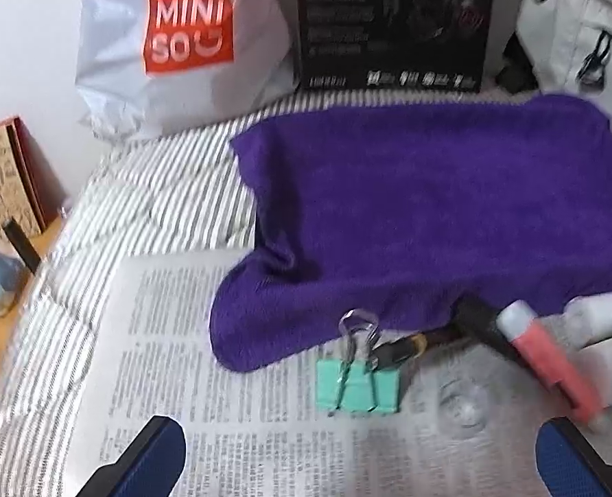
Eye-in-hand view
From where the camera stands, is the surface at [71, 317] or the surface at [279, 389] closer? The surface at [279, 389]
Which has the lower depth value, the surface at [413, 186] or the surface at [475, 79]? The surface at [413, 186]
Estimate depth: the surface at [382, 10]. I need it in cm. 39.1 cm
